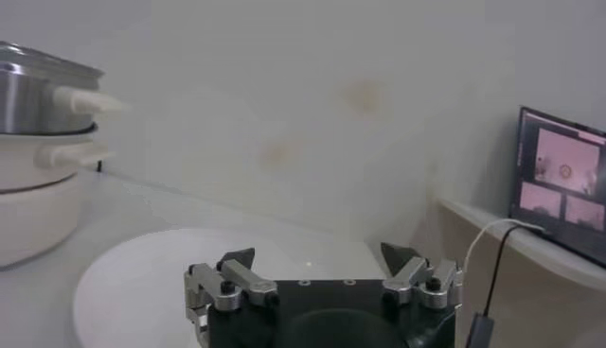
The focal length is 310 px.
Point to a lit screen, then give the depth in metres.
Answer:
(561, 179), 0.699 metres

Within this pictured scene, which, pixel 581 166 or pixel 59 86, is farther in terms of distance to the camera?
pixel 581 166

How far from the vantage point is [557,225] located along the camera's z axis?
0.67 metres

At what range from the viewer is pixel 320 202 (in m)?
0.74

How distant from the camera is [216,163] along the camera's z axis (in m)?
0.70

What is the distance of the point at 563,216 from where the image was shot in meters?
0.68

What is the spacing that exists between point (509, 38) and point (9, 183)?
92.3 centimetres

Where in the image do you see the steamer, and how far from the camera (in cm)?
(38, 91), 30.2 cm

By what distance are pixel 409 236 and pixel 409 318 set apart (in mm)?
684

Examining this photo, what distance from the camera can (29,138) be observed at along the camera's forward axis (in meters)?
0.30

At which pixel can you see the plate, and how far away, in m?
[142, 269], 0.373 m

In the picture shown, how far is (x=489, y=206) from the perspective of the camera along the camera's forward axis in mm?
789

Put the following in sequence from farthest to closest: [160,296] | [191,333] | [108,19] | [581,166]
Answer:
1. [581,166]
2. [108,19]
3. [160,296]
4. [191,333]

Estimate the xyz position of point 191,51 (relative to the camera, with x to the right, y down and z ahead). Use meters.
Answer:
(-0.239, -0.263, 0.651)

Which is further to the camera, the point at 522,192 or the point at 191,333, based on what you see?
the point at 522,192

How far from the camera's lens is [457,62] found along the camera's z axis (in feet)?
2.35

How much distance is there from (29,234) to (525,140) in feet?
2.89

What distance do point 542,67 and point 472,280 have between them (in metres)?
0.54

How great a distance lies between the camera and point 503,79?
2.405 feet

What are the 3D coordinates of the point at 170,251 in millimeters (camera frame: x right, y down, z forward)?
(-185, 100, 428)
